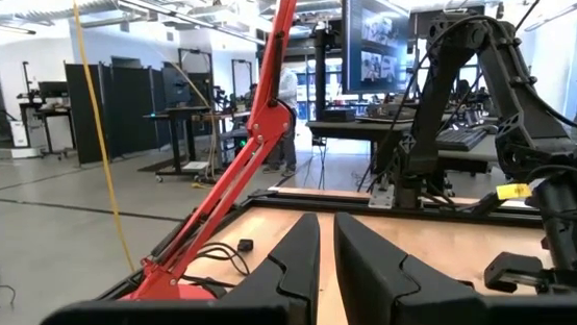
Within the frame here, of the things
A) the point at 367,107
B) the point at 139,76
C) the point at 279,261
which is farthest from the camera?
the point at 139,76

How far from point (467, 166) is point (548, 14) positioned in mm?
4807

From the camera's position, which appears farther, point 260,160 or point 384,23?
point 384,23

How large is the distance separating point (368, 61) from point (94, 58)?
5.17 meters

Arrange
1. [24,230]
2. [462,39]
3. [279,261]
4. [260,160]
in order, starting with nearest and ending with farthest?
[279,261], [260,160], [462,39], [24,230]

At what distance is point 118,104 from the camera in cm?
508.5

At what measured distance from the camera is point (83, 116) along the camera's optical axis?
5.02m

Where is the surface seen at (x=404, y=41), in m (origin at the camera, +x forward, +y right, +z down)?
(1.704, 0.590, -0.616)

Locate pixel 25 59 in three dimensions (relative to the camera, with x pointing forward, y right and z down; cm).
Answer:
(524.3, -409.8, -160.0)

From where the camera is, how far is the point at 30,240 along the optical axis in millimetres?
2750

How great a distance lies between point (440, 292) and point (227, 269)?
505 mm

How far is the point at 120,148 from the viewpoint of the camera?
5169 mm

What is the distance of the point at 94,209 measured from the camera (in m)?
3.41

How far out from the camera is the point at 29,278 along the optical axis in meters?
2.16

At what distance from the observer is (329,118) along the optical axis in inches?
57.07

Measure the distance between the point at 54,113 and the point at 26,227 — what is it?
9.493ft

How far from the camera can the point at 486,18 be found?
1.548 feet

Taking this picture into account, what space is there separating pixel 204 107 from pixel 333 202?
3.95 meters

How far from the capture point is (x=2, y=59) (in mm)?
5177

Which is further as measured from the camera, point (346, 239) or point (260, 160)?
point (260, 160)

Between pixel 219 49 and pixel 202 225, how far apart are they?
18.366 feet

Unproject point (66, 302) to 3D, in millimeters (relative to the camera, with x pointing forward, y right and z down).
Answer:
(1903, -1265, 797)

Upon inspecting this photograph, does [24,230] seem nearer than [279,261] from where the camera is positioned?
No
